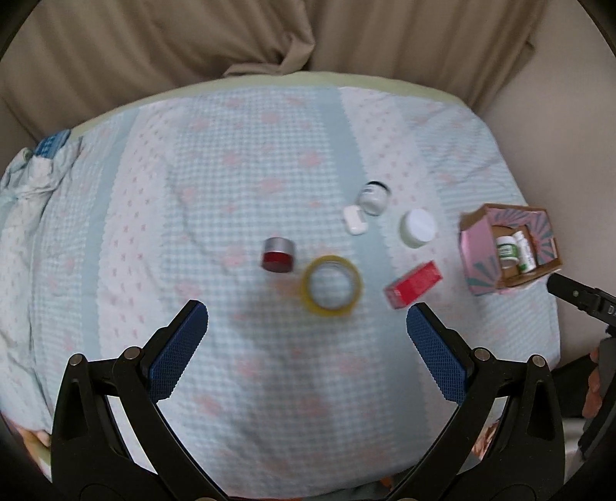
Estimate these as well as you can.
**Question:** Which one is less deep in the scene, the white earbud case @ (354, 220) or the red carton @ (414, 284)?
**Answer:** red carton

**Question:** Taking depth into account, what's the distance between the yellow tape roll @ (332, 286) and the red carton @ (414, 284) (cm)?
**Answer:** 14.4

**Question:** From this photo, how wide is the black-lidded jar @ (372, 197) (cm)?
**Answer:** 5.7

**Question:** Camera distance of the pink cardboard box @ (477, 253) (cm)?
**Answer:** 40.6

